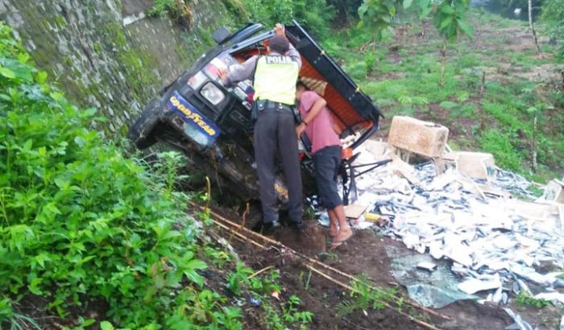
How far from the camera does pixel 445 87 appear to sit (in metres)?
17.5

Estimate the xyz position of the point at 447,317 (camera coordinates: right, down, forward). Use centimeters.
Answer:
(156, 144, 576)

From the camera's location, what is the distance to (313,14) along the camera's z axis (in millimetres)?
23094

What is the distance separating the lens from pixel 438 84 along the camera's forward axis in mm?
17938

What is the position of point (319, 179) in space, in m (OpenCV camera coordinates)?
(0.41, 0.15, 6.70)

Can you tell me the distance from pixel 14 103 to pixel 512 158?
38.1 ft

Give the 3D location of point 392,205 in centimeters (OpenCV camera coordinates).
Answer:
(158, 58, 871)

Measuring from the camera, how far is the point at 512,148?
551 inches

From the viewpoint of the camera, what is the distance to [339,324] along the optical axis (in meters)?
4.94

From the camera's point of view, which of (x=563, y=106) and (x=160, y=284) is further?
(x=563, y=106)

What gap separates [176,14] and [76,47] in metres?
4.47

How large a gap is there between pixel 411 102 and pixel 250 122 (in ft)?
33.3

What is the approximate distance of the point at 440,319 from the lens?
5676mm

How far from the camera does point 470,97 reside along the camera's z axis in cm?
1661

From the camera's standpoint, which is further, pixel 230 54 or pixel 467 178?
pixel 467 178

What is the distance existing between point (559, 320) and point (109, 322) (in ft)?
15.1

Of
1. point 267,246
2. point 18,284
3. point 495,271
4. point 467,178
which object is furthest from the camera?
point 467,178

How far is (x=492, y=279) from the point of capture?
22.0ft

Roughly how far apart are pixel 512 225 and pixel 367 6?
5.53m

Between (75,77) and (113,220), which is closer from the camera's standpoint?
(113,220)

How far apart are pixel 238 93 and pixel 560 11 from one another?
15934mm

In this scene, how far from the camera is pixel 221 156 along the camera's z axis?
20.4 ft

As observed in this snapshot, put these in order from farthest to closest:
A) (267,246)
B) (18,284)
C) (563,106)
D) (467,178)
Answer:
(563,106) → (467,178) → (267,246) → (18,284)
